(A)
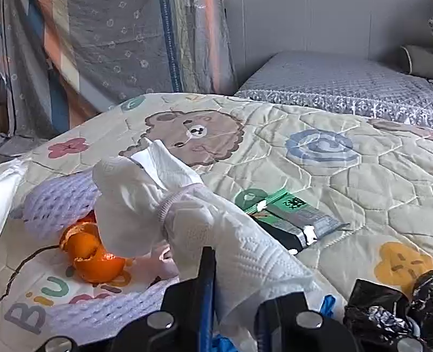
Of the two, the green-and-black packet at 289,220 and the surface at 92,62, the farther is the surface at 92,62.
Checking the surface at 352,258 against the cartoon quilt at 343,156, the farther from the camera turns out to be the cartoon quilt at 343,156.
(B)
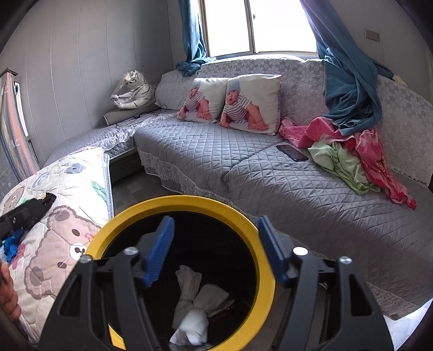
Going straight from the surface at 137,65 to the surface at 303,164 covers 2345 millimeters.
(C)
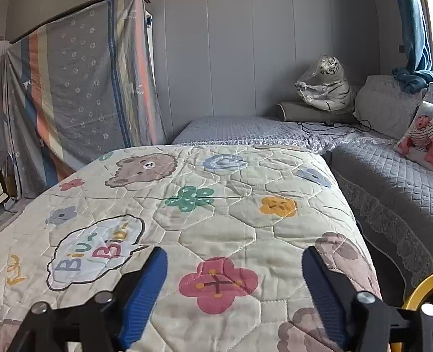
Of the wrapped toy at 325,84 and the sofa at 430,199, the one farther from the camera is the wrapped toy.
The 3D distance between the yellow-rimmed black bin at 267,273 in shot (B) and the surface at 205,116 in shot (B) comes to 1070 millimeters.
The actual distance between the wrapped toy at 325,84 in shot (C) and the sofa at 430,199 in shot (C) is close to 1540 millimeters.
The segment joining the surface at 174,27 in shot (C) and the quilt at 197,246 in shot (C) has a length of 2190 millimeters.
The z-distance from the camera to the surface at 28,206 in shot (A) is 290 millimeters.
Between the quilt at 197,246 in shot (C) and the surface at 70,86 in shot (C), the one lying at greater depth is the surface at 70,86 in shot (C).
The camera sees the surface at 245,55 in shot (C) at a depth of 1978 millimeters.
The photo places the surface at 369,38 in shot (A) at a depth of 1759 millimeters.
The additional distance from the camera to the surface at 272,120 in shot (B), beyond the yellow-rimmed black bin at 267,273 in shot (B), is 674 millimeters.
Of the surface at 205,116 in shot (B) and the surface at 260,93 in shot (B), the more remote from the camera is the surface at 205,116 in shot (B).
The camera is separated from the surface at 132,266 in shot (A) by 297 millimeters.
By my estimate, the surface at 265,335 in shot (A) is 77 millimeters from the camera.
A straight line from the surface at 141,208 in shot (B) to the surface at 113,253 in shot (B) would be 96 millimeters long.
